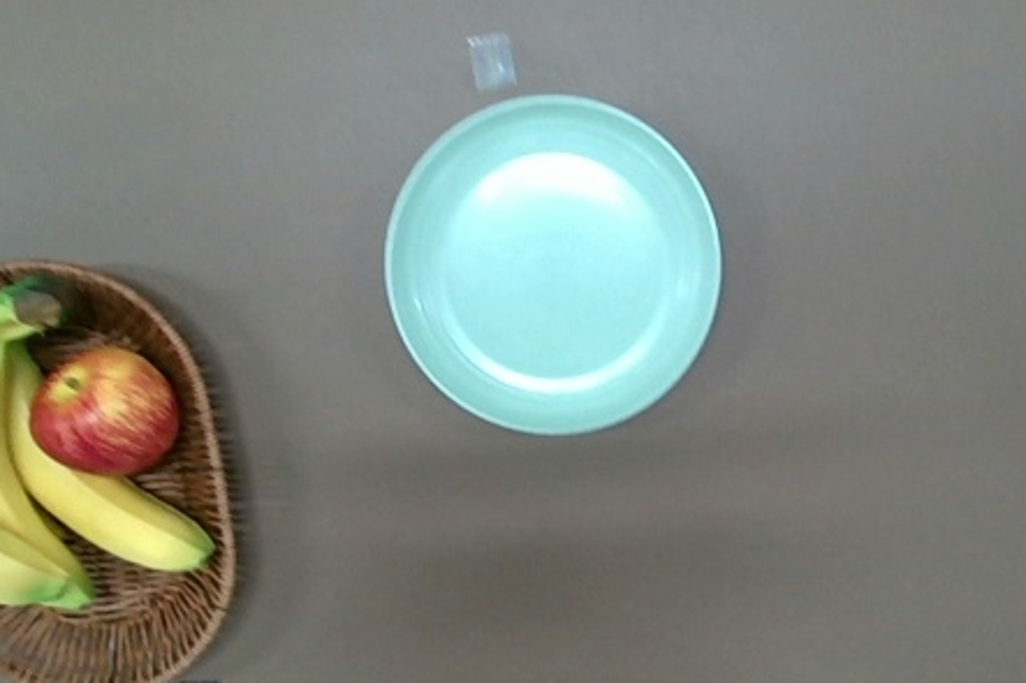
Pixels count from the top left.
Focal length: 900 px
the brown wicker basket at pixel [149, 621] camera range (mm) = 574
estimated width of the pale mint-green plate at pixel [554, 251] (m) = 0.20
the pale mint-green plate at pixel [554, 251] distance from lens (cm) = 55
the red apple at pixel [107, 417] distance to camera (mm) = 511
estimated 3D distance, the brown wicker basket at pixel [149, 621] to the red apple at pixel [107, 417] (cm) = 15
